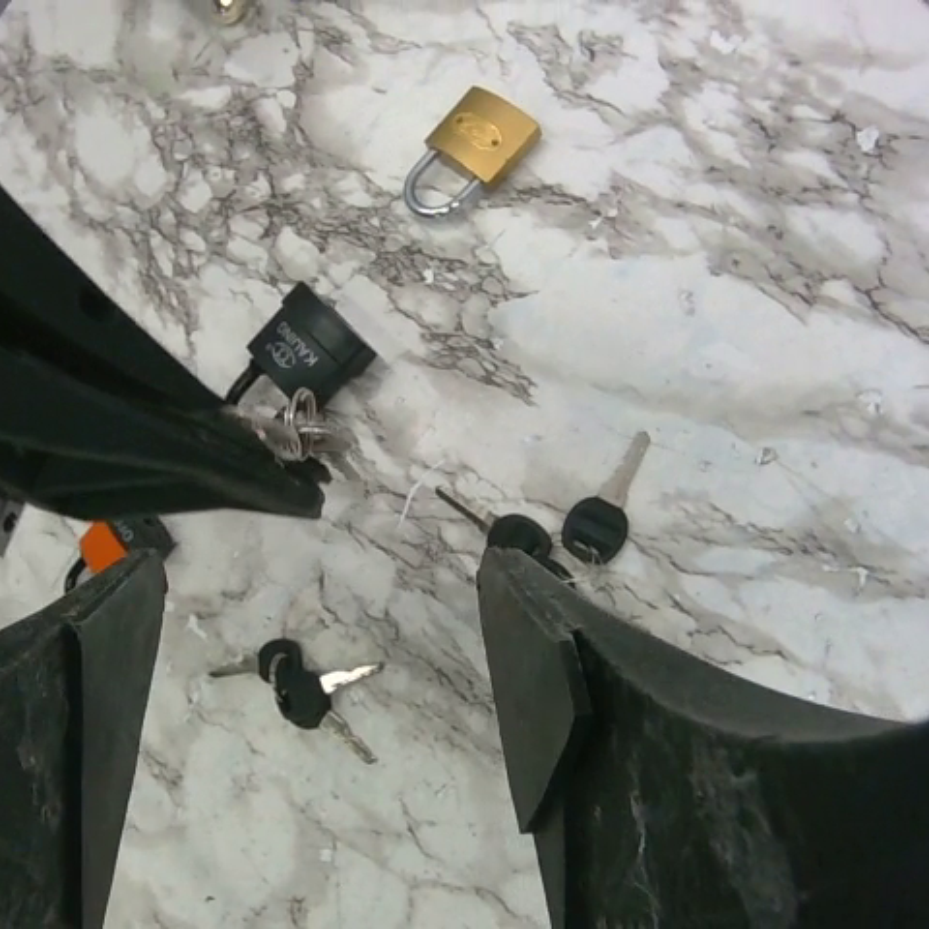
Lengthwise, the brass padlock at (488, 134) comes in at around 7.2 cm.
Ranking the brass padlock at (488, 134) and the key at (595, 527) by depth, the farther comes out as the brass padlock.
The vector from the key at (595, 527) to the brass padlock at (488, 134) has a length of 20.7 cm.
